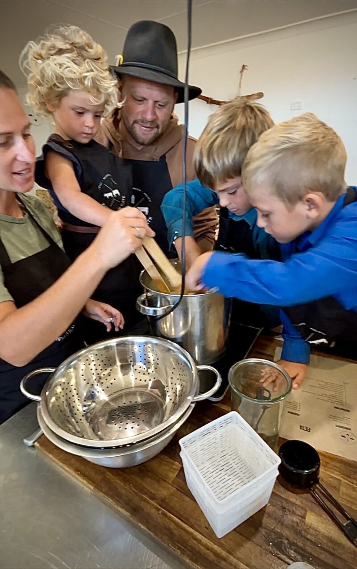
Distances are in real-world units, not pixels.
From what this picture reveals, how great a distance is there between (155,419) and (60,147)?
0.73 metres

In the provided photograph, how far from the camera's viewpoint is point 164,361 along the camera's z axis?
2.10ft

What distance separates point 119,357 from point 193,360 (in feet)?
0.57

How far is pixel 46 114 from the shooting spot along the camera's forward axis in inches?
37.6

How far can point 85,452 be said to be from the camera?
0.43 metres

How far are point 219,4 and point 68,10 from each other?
3.50ft

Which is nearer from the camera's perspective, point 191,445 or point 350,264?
point 191,445

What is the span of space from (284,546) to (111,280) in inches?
31.4

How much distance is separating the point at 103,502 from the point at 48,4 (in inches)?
111

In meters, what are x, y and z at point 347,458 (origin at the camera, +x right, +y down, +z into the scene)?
(0.26, 0.27, 0.52)

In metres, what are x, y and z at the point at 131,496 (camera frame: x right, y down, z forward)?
(-0.07, 0.31, 0.47)

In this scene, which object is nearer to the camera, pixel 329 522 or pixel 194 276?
pixel 329 522

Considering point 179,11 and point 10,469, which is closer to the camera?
point 10,469

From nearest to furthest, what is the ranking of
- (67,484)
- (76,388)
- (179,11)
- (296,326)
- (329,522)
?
(329,522) < (67,484) < (76,388) < (296,326) < (179,11)

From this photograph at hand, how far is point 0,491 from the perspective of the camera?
51 centimetres

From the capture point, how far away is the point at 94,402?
621mm

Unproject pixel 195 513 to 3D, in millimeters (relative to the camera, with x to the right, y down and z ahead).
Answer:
(23, 312, 450)

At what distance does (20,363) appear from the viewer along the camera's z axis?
0.59 m

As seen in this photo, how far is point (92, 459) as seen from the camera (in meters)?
0.46

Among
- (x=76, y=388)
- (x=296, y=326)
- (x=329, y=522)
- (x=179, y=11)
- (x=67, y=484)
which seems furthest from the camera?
(x=179, y=11)

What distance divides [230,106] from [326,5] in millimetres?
2819

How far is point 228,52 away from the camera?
3.60 meters

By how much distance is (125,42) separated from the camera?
1068mm
